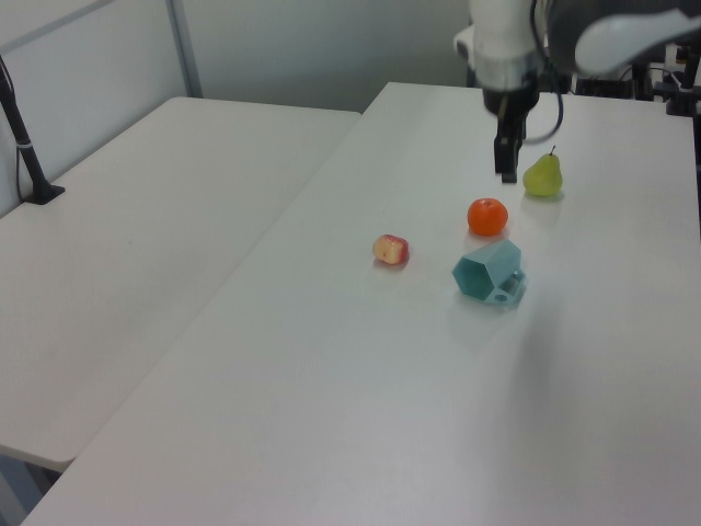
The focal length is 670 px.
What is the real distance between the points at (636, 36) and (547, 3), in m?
0.11
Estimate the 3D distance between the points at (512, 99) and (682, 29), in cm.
22.2
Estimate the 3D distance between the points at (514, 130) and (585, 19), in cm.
23.4
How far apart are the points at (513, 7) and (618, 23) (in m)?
0.13
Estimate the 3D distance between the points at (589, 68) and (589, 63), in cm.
1.0
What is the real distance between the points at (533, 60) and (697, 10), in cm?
19.2
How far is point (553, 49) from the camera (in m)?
0.74
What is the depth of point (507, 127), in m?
0.92
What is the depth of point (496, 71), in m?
0.84
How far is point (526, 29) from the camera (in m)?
0.80
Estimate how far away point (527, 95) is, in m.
0.88
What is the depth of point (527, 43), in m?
0.81
